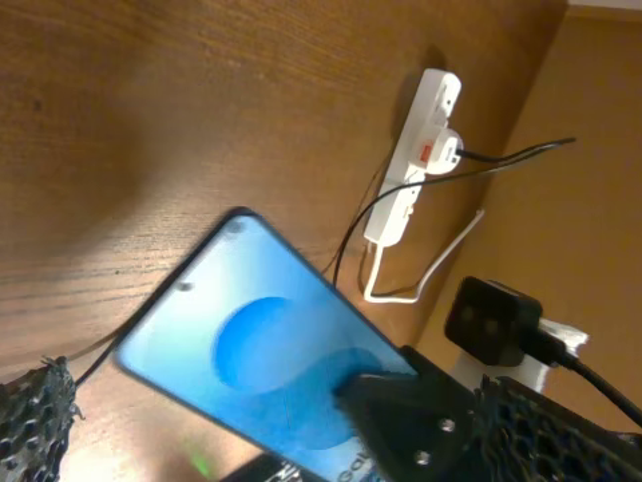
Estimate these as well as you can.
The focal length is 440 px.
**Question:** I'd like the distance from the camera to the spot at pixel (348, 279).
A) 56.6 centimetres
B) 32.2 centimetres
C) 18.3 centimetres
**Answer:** A)

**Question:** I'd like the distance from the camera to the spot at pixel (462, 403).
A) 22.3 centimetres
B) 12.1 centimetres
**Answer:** A)

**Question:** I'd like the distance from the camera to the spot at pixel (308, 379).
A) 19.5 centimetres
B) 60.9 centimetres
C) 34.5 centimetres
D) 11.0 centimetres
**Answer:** A)

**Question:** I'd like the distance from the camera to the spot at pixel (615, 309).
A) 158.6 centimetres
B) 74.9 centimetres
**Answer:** B)

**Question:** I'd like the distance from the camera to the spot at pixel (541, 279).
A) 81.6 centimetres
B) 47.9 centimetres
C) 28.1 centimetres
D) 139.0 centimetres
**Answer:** A)

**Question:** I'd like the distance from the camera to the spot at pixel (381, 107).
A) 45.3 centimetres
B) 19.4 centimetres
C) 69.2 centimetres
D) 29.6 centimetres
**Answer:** A)

